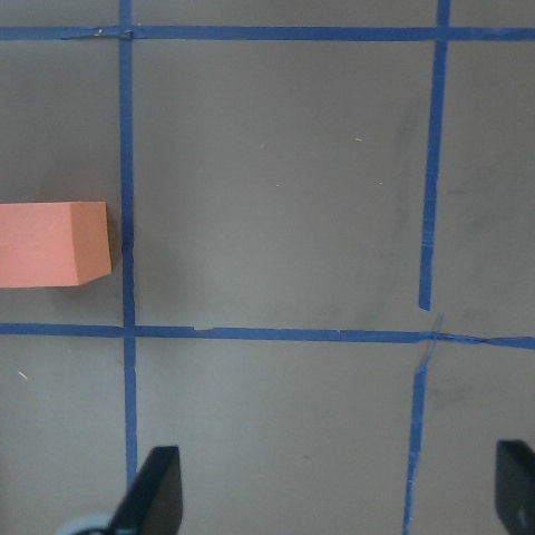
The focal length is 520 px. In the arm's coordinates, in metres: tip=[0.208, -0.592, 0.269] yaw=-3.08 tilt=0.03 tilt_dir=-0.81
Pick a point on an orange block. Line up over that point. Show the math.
Orange block: pixel (47, 244)
Where the gripper would land: (319, 312)
Gap right in the image ≈ -0.192 m
Gap up in the image ≈ 0.062 m
Image right, in the arm's axes = (cos(yaw), sin(yaw)) = (cos(-3.08), sin(-3.08)) = (-0.998, -0.062)
Image up, in the arm's axes = (-sin(yaw), cos(yaw)) = (0.062, -0.998)
Move = gap right × image right + gap up × image up = -0.192 × (-0.998, -0.062) + 0.062 × (0.062, -0.998) = (0.195, -0.050) m
New position = tip + move = (0.208, -0.592) + (0.195, -0.050) = (0.403, -0.642) m
Length of the move = √(0.195² + (-0.050)²) = 0.201 m
Lined up to begin with (within 0.02 m)? 0.201 ≥ 0.02, so no
